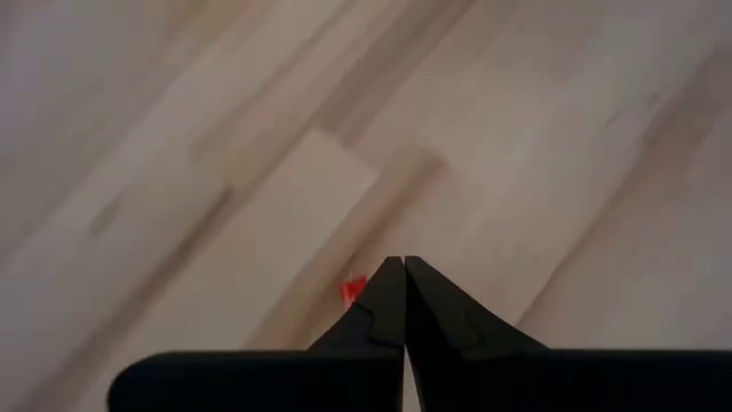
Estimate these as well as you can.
<question>What distance separates the surface at 79,187 from the camera (m)? Leave out the unit.</question>
<answer>0.183</answer>
<question>i need the depth for the surface at 443,229
(in m) Leave out the unit.</question>
<answer>0.180</answer>
<question>distance from the surface at 631,108 to the surface at 443,229 (m)? Leave out the unit.</question>
<answer>0.119</answer>
<question>Tell me the distance between the camera and the surface at 247,246. (in m) Leave out the unit.</question>
<answer>0.178</answer>
<question>Depth of the surface at 64,272 from the viewer (m)? Leave out the unit.</question>
<answer>0.176</answer>
<question>Please estimate how far the surface at 247,246 lies from the surface at 79,187. (in m) Leave out the unit.</question>
<answer>0.091</answer>
<question>Say how far the surface at 590,183 is from the surface at 64,272. (in m) Leave out the unit.</question>
<answer>0.261</answer>
